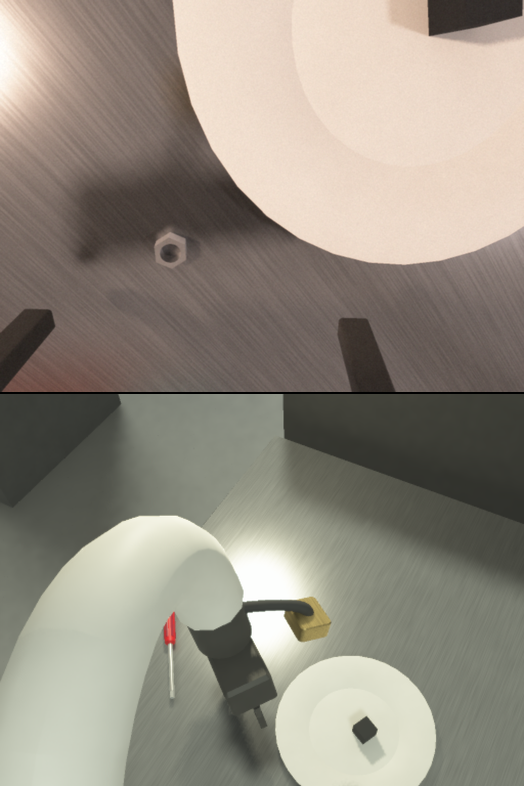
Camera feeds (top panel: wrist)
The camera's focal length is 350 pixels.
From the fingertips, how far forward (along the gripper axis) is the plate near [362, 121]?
roughly 50 mm
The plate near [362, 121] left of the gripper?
no
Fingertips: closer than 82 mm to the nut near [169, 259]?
yes
